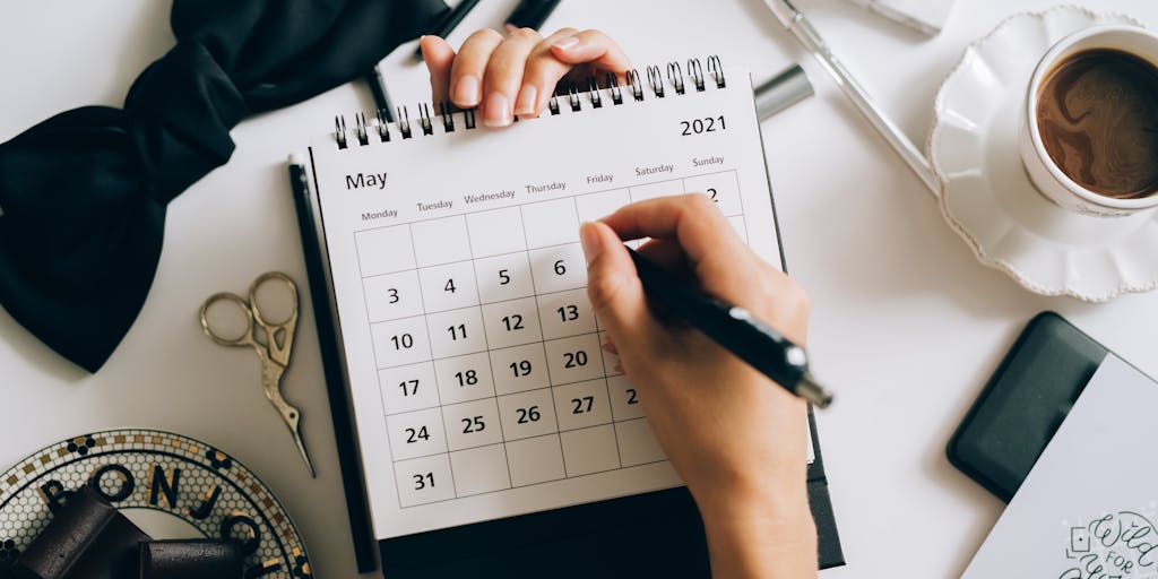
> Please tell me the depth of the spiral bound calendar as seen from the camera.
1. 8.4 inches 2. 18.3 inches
2.
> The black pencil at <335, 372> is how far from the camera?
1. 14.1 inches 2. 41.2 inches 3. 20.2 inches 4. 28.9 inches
3.
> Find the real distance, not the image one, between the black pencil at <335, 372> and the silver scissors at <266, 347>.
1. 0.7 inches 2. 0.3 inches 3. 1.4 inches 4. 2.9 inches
3.
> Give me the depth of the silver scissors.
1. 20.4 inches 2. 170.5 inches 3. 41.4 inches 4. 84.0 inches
1.
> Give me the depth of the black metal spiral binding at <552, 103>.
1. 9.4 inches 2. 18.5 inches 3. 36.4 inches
2.
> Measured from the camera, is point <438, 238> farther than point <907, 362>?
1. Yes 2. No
2.
